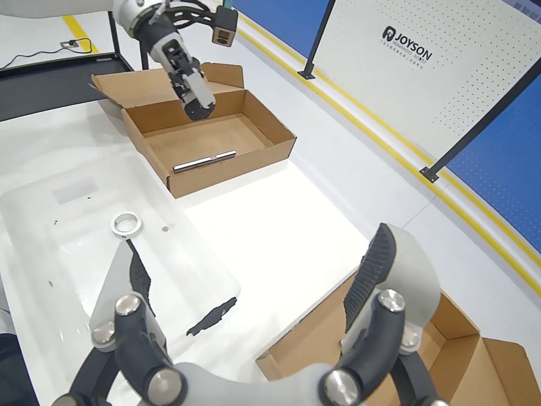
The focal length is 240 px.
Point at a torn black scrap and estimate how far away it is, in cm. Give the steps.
Position in the image: (215, 315)
Edges: (187, 335), (236, 300)
Size in pixels = √((236 − 187)² + (335 − 300)²) = 60 px
Actual size ≈ 6.5 cm
Distance from the camera = focal length × actual size ÷ size in pixels = 240 × 6.5 ÷ 60 = 26.0 cm
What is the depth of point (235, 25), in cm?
36.0
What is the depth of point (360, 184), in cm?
141.4
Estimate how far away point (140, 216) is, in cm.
41.8
